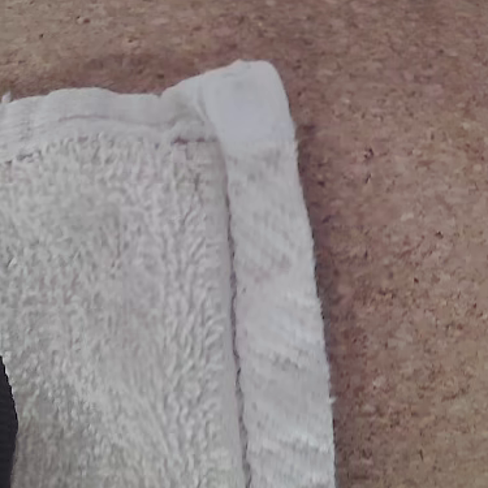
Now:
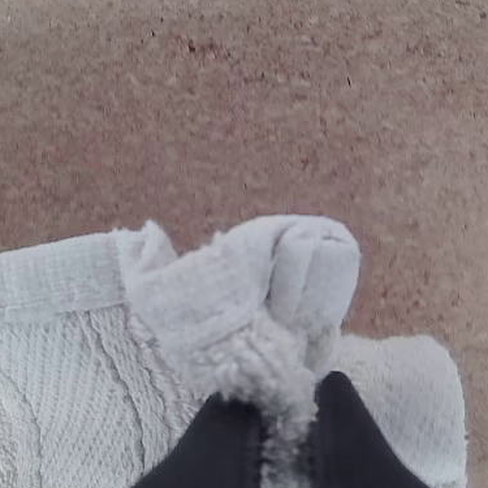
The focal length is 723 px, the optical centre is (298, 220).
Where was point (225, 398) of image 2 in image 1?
on the gripper
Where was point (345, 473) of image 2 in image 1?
on the gripper
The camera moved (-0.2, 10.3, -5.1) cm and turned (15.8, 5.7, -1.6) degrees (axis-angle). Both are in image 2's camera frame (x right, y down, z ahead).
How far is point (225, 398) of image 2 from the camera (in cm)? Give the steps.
In image 1: it moves with the camera, so can't triangulate
Estimated depth: about 8.0 cm
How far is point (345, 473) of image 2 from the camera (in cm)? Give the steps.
In image 1: it moves with the camera, so can't triangulate
Estimated depth: about 6.1 cm
